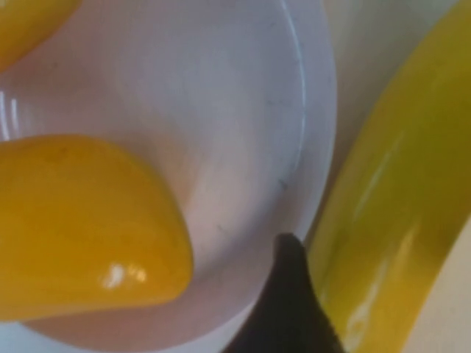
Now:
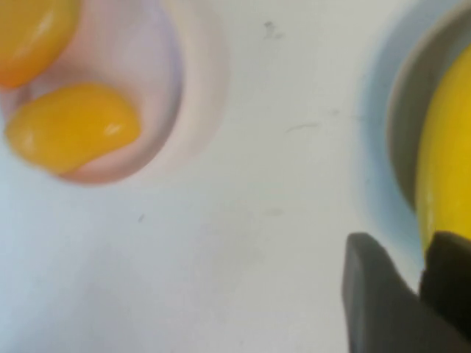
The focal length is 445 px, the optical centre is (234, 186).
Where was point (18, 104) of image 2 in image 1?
out of view
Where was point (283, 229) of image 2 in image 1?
out of view
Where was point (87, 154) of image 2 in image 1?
[95, 302]
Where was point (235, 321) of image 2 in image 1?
out of view
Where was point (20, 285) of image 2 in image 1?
out of view
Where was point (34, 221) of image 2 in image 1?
out of view
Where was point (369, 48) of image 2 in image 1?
out of view
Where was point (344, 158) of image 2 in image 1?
out of view
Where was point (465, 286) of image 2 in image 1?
on the gripper
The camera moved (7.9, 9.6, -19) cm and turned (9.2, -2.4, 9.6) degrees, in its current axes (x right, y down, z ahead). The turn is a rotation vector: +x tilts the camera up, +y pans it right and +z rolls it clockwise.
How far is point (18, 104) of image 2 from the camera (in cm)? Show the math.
Same point in image 1: out of view, so can't triangulate
Depth ≈ 40.4 cm
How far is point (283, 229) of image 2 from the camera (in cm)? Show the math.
Same point in image 1: out of view, so can't triangulate
Depth ≈ 34.3 cm
